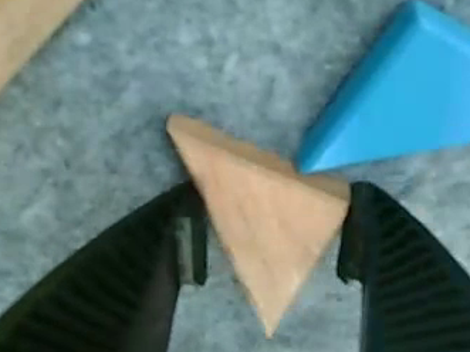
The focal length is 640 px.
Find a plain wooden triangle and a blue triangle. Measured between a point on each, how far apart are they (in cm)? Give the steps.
Plain wooden triangle: pixel (277, 216), depth: about 11.0 cm
Blue triangle: pixel (435, 87), depth: about 9.6 cm
Gap across the image: about 3.2 cm
Depth gap = 11.0 - 9.6 = 1.4 cm
Distance = sqrt(gap across the image^2 + depth gap^2) = sqrt(3.2^2 + 1.4^2) = 3.5 cm
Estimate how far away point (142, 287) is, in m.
0.094
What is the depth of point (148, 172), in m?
0.117
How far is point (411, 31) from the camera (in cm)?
9.3
